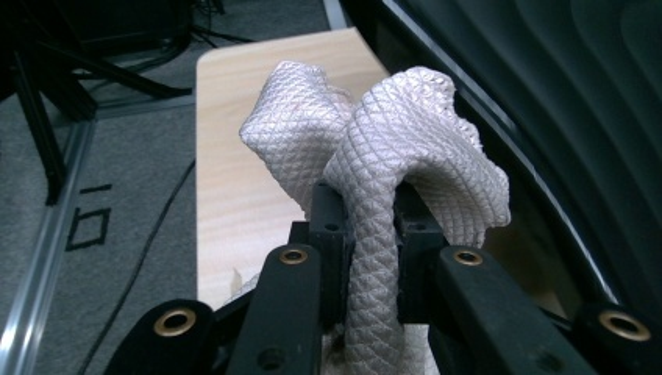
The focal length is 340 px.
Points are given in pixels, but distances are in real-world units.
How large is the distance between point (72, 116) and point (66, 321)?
72.3cm

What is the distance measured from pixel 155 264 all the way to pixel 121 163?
0.408 metres

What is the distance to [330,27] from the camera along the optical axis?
4.774ft

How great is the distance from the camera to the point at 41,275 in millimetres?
920

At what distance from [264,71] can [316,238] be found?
35.4 centimetres

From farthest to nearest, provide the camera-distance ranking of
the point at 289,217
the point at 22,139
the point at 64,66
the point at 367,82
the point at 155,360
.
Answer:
the point at 22,139 → the point at 64,66 → the point at 367,82 → the point at 289,217 → the point at 155,360

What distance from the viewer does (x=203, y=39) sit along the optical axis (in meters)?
1.457

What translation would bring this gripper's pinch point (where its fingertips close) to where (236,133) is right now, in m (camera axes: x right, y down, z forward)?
(-0.106, -0.063, 0.236)

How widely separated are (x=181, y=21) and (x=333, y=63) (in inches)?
49.19

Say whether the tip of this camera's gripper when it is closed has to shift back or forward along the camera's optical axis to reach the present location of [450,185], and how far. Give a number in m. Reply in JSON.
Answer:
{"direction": "back", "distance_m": 0.023}

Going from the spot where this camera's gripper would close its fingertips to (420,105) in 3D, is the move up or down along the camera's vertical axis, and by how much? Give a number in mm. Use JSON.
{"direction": "up", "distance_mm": 30}

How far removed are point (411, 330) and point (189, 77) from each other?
1.451m

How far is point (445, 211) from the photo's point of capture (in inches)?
3.87

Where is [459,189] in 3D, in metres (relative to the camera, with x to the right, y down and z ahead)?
(0.035, 0.001, 0.092)

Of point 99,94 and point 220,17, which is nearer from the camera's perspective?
point 99,94

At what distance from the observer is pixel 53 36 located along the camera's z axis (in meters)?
1.073

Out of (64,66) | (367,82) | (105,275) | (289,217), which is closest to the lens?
(289,217)

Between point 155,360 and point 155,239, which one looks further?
point 155,239

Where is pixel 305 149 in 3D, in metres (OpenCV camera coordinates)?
(-0.008, -0.012, 0.104)

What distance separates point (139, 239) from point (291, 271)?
1.064m

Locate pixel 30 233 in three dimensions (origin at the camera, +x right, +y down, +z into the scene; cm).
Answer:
(-88.2, 13.4, 98.7)

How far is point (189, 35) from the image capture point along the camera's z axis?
4.702 ft

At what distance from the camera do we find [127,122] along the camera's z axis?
1210mm

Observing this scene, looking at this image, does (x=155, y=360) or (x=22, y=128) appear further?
(x=22, y=128)

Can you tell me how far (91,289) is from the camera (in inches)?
35.47

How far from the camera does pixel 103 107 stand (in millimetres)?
1253

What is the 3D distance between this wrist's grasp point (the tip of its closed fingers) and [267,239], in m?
0.184
